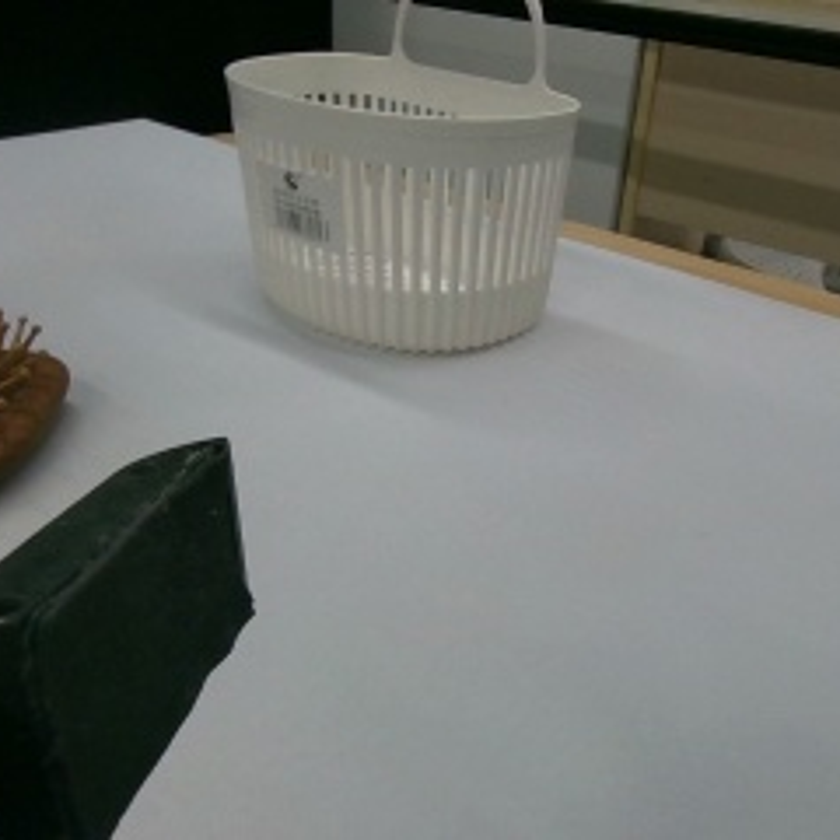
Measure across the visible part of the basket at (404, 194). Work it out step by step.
Physical size ≈ 14.3 cm
Opposite edges: (245, 204), (573, 154)
Size in the image = √((573 - 245)² + (204 - 154)²) = 332 px
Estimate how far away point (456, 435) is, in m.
0.282
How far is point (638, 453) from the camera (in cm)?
28.3
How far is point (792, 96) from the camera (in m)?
1.303
